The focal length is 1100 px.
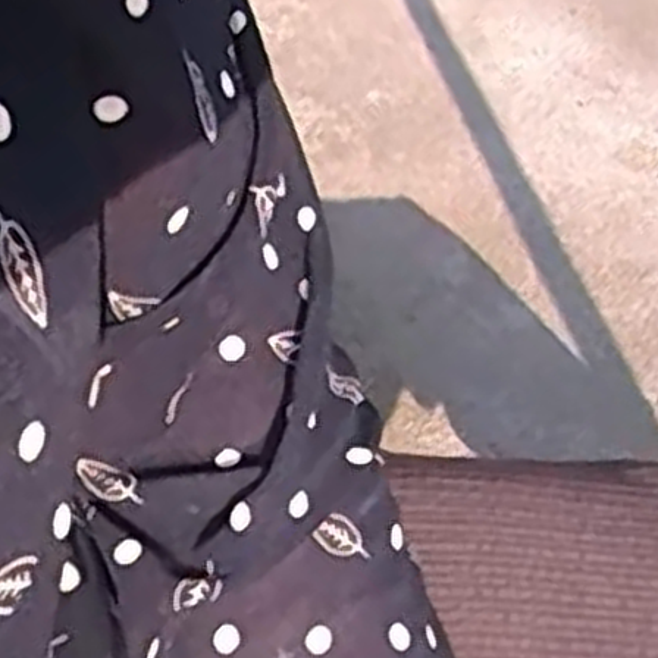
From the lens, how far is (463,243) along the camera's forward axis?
1.105 m

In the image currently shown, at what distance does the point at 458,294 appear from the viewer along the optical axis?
1.056 metres

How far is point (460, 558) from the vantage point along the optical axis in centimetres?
33.3

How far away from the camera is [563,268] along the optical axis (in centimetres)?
108.0

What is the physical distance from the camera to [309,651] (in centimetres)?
27.6

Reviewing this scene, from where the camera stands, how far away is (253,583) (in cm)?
27.5

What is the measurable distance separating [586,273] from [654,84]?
1.169ft

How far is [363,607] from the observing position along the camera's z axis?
0.284 meters

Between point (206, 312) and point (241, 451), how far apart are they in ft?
0.127

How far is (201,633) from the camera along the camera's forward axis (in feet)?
0.912

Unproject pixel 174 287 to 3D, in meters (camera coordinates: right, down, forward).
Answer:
(-0.034, -0.010, 0.249)

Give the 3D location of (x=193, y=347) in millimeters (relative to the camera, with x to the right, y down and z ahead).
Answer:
(-32, 4, 267)

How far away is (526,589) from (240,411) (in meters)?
0.107

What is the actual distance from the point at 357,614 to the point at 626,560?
9.2 cm

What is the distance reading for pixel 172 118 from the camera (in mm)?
223

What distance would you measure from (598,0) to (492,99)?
29.6 centimetres

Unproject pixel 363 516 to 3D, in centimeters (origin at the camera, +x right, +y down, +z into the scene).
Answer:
(0.9, 4.8, 28.8)

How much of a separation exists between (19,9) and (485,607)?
22.1cm
